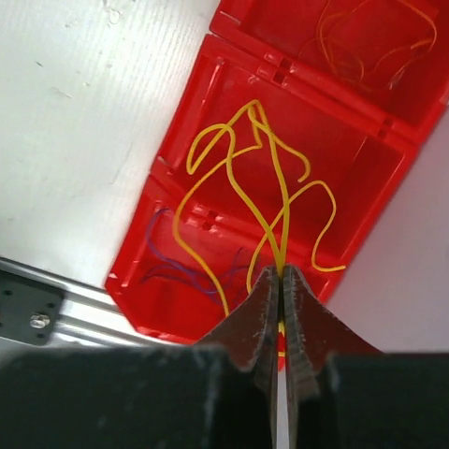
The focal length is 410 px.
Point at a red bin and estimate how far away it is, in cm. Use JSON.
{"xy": [307, 88], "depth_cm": 28.2}
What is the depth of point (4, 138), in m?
0.337
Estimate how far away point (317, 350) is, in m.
0.077
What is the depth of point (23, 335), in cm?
40.4
